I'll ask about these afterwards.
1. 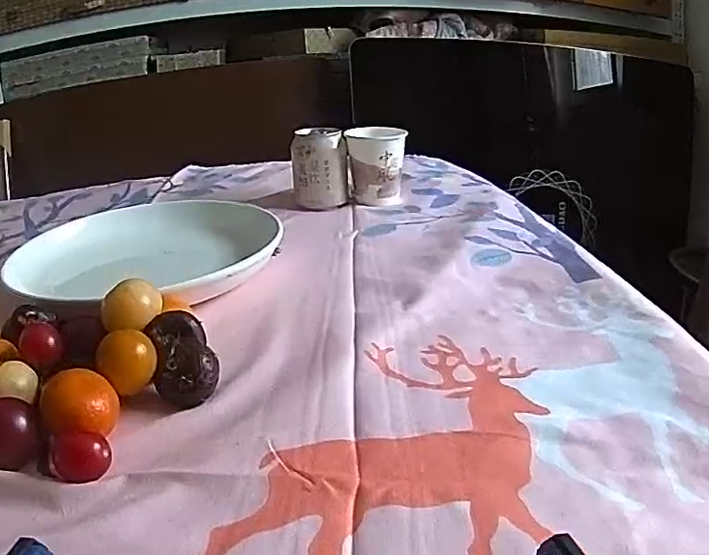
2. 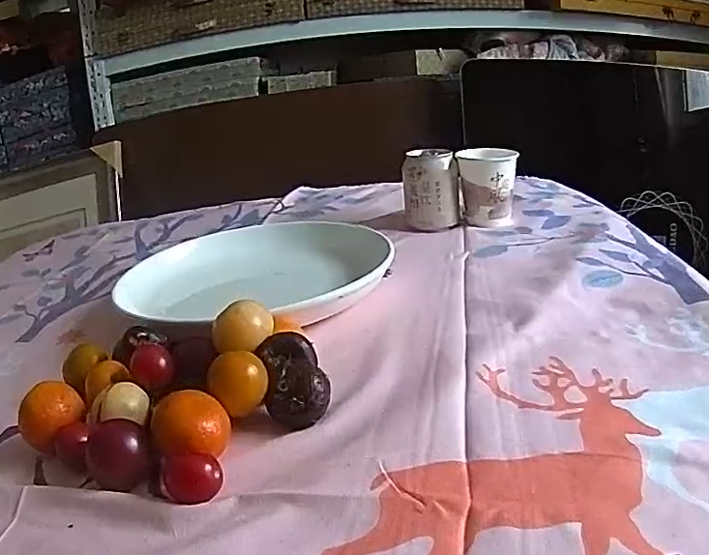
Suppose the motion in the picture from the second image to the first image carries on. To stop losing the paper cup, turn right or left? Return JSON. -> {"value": "left"}
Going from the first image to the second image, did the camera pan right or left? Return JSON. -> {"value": "left"}
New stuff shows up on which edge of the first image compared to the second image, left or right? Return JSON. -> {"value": "right"}
